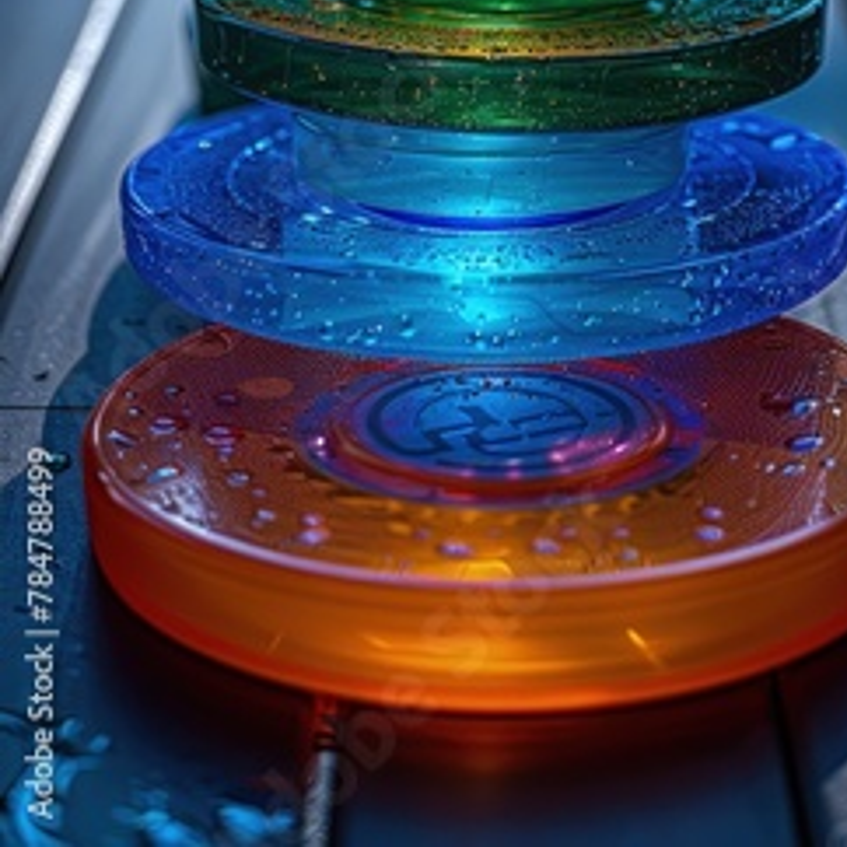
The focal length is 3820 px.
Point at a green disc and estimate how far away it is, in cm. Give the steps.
Position in the image: (512, 43)
Endpoints: (204, 43), (820, 43)
Apparent size = 820 - 204 = 616 px
Physical size ≈ 8.7 cm
Depth = focal length · physical size / apparent size = 3820 · 8.7 / 616 = 54.0 cm
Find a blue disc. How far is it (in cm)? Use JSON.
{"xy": [488, 253], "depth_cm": 54.2}
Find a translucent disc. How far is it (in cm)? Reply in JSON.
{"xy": [505, 512], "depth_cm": 51.4}
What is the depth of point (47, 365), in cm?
61.3
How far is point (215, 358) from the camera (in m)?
0.570
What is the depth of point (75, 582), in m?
0.534
